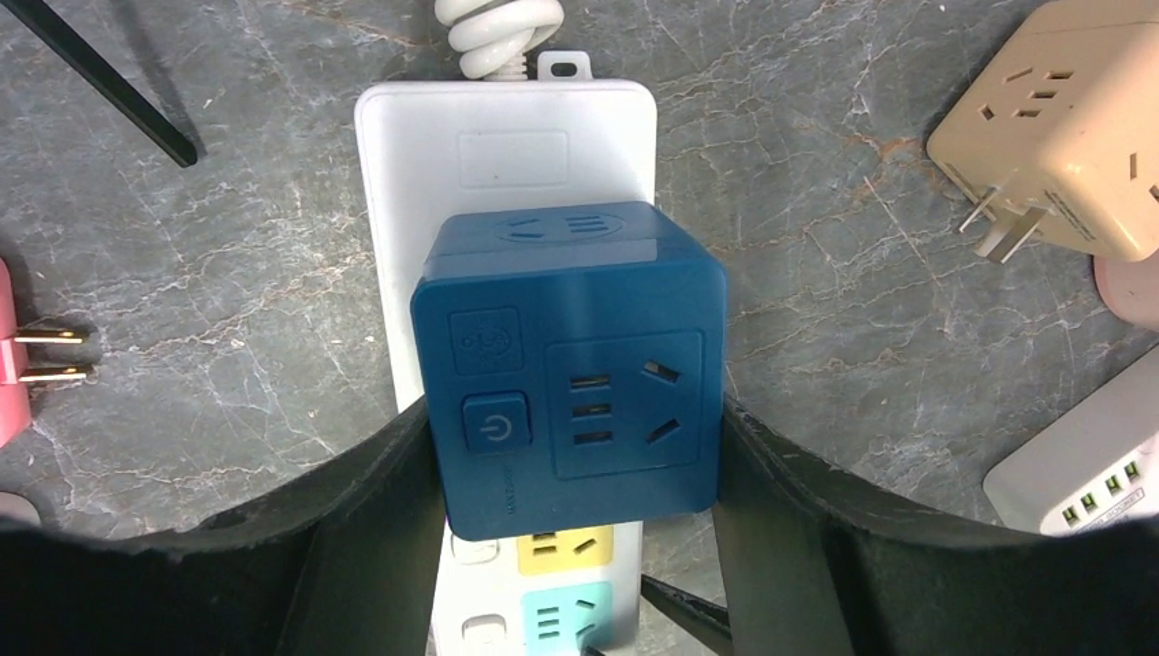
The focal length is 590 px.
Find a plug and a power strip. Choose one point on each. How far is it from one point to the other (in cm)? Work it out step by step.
Plug: at (569, 297), depth ≈ 10.7 cm
Power strip: at (472, 146), depth ≈ 15.0 cm
Gap in the image plane ≈ 4.8 cm
Depth gap = 15.0 - 10.7 = 4.3 cm
Straight-line distance = √(gap in the image plane² + depth gap²) = √(4.8² + 4.3²) = 6.4 cm
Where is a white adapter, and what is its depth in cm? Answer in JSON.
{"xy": [1064, 488], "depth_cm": 25.3}
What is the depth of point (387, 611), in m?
0.093
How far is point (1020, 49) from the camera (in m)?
0.187
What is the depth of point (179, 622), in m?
0.051
